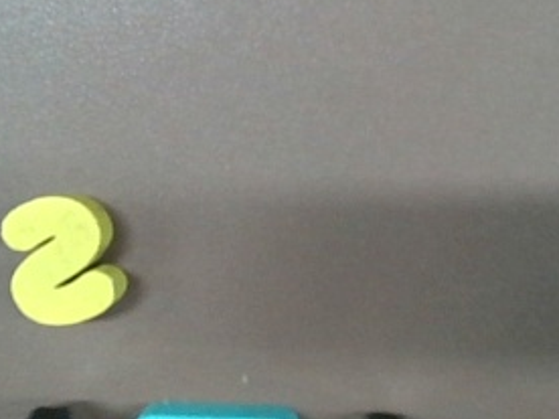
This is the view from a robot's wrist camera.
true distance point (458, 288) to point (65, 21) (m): 0.091
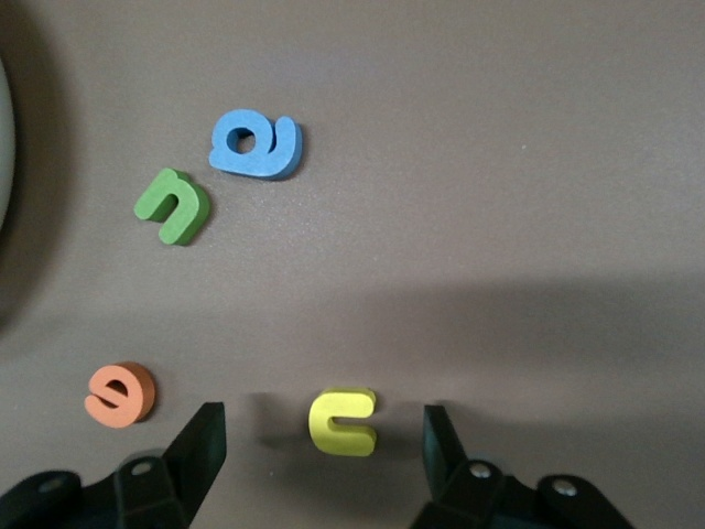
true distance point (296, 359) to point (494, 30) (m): 0.142
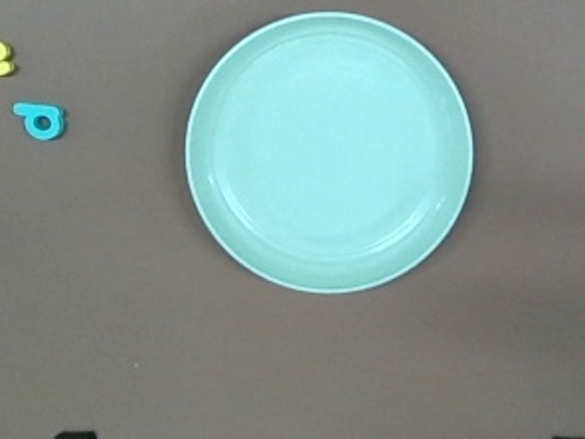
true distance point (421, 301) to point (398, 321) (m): 0.024
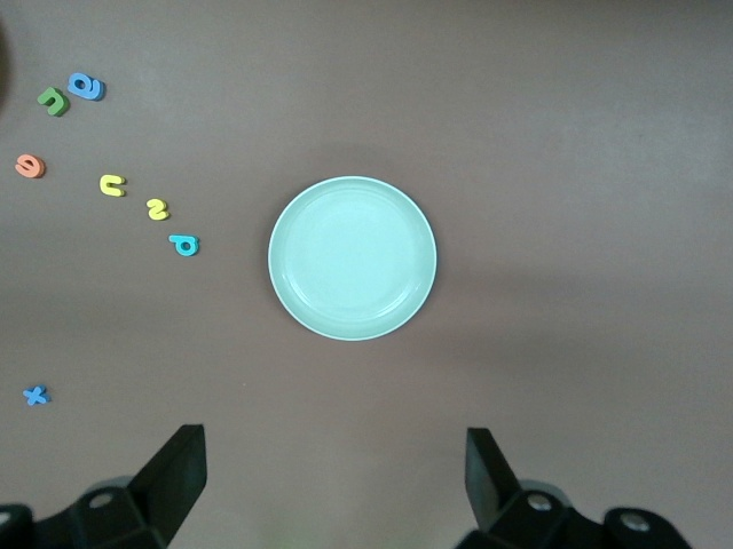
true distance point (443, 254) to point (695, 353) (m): 0.369
